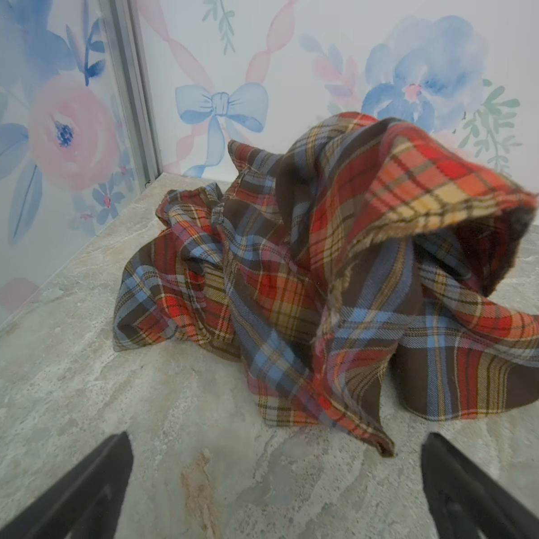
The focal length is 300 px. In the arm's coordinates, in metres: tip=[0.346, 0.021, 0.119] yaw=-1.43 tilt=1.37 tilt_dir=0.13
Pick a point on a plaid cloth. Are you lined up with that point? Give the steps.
Plaid cloth: pixel (289, 264)
Where the gripper would land if lowered vertically: below the picture
Error right in the picture ≈ 0.015 m
Error up in the picture ≈ 0.142 m
Picture right, in the arm's axes = (cos(yaw), sin(yaw)) = (cos(-1.43), sin(-1.43)) = (0.140, -0.990)
Picture up, in the arm's axes = (-sin(yaw), cos(yaw)) = (0.990, 0.140)
Move = error right * picture right + error up * picture up = 0.015 * (0.140, -0.990) + 0.142 * (0.990, 0.140) = (0.143, 0.005) m
Goal = tip + move = (0.346, 0.021) + (0.143, 0.005) = (0.489, 0.026) m
Length of the move = sqrt(0.143^2 + 0.005^2) = 0.143 m
Lined up (within 0.02 m)? 0.143 >= 0.02, so no
